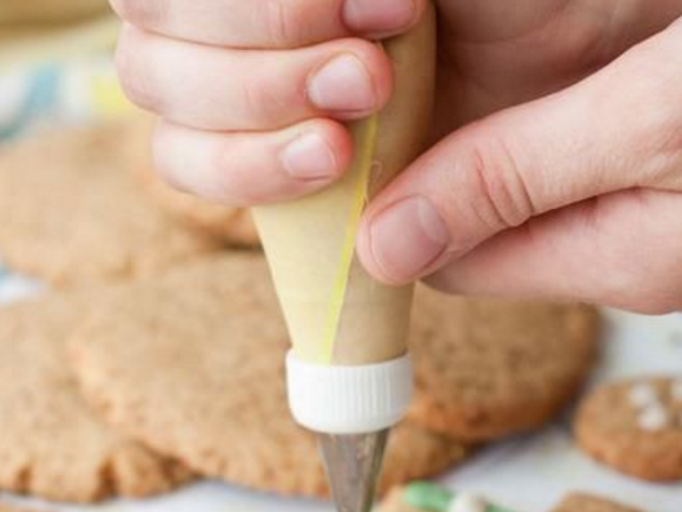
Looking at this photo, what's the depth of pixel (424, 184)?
Around 14.7 inches.

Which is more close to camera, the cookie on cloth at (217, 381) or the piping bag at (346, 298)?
The nearer one is the piping bag.

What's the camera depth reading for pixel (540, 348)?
It's 21.2 inches away.

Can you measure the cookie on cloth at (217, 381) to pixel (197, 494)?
Estimated: 1.1 inches.

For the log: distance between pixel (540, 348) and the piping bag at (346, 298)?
Around 6.4 inches.

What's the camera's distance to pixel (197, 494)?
19.9 inches or so.

